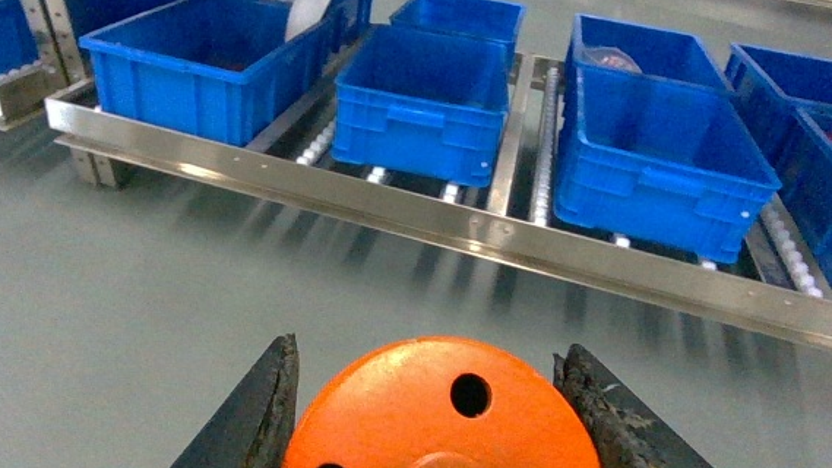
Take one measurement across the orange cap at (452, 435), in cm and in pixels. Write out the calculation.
Actual span ~ 3.9 cm
Endpoints: (294, 435), (587, 435)
Span in the image = 587 - 294 = 293 px
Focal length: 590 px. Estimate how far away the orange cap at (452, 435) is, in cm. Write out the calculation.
Depth = focal length * actual span / span in the image = 590 * 3.9 / 293 = 7.9 cm
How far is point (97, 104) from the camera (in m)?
1.301
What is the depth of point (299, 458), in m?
0.076
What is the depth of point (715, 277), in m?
0.975
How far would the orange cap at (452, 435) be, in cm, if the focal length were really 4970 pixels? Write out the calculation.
Depth = focal length * actual span / span in the image = 4970 * 3.9 / 293 = 66.2 cm
